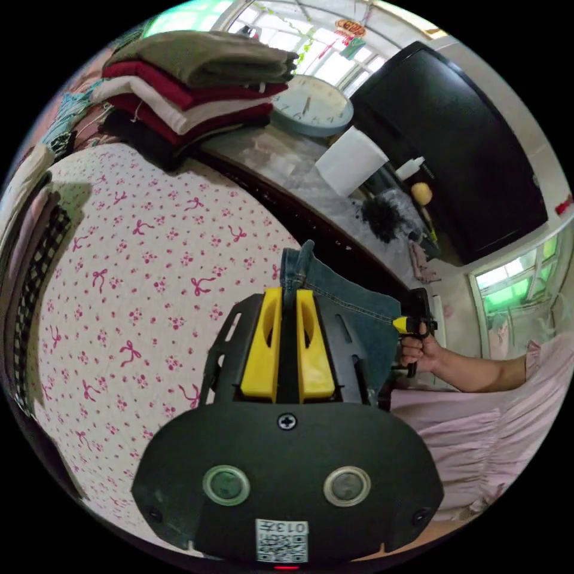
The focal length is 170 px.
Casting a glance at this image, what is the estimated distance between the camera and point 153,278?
0.147 metres

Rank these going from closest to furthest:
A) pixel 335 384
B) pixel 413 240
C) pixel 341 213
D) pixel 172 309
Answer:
pixel 335 384, pixel 172 309, pixel 341 213, pixel 413 240

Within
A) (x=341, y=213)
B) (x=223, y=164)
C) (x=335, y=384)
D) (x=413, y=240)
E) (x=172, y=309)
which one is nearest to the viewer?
(x=335, y=384)

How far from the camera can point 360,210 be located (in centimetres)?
35.2

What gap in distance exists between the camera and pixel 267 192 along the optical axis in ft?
0.842

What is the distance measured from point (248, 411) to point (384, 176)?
582 mm

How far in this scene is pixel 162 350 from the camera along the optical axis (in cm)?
13.3

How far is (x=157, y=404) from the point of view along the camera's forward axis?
0.367 feet

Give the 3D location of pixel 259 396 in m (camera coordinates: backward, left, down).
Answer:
(-0.060, 0.012, 0.042)

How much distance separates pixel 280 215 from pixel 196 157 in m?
0.189

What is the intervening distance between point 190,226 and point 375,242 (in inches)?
14.09

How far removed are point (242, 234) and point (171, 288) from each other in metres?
0.115

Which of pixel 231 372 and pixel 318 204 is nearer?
pixel 231 372

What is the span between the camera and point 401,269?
376 mm

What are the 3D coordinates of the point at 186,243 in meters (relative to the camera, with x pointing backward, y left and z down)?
(-0.176, 0.123, -0.057)

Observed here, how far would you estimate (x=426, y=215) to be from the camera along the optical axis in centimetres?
44.6

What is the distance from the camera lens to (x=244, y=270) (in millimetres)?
204

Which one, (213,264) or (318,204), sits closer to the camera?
(213,264)

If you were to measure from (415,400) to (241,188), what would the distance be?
0.653 metres

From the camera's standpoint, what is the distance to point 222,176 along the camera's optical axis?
0.227 m

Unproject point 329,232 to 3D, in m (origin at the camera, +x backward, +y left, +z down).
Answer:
(-0.301, -0.077, -0.112)

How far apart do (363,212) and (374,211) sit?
0.041m
